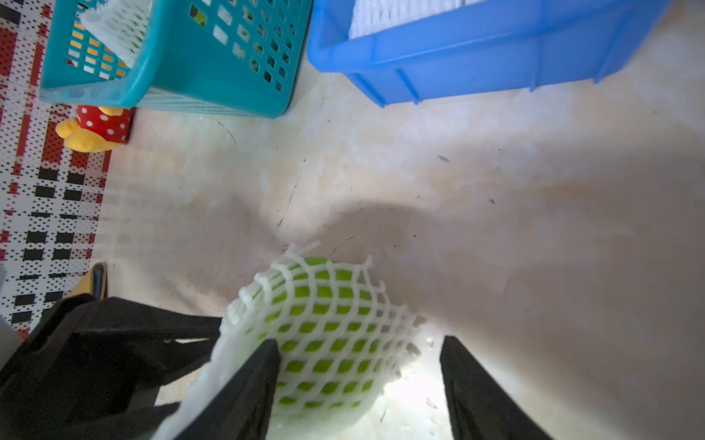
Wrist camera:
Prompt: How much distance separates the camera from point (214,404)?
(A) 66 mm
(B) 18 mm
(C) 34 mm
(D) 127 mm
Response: (A) 66 mm

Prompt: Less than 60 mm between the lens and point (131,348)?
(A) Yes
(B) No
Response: (B) No

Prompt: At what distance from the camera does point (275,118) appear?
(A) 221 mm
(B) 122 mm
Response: (A) 221 mm

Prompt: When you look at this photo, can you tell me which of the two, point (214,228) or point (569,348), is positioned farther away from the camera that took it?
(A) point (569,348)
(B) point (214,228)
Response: (B) point (214,228)

